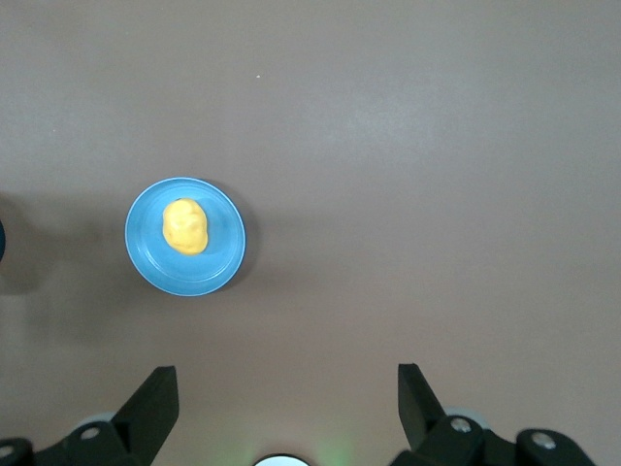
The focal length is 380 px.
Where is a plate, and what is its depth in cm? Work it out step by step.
Location: (181, 276)
Edge pixels: (125, 236), (245, 236)
Size in pixels = 245 - 125 = 120 px
True size ≈ 19.6 cm
Depth = focal length * true size / size in pixels = 380 * 19.6 / 120 = 62.1 cm
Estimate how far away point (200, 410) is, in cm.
68.3
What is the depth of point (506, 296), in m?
0.636
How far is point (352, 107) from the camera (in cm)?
58.7
